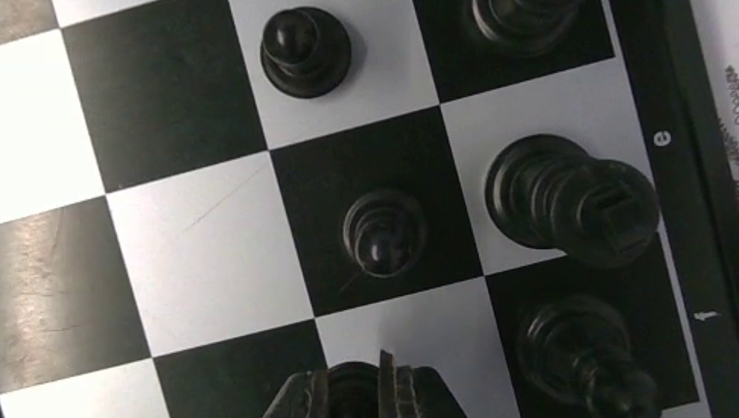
### Distance of point 456,256 from the lens?
(1) 11.8 centimeters
(2) 34.7 centimeters
(3) 20.3 centimeters
(4) 59.4 centimeters
(1)

### Okay, point 300,37 versus point 352,289: which one's closer to the camera?
(1) point 300,37
(2) point 352,289
(1)

### Find the distance between point 373,98 and the camera.
(1) 25.1 centimeters
(2) 5.3 centimeters
(3) 54.5 centimeters
(4) 11.6 centimeters
(4)

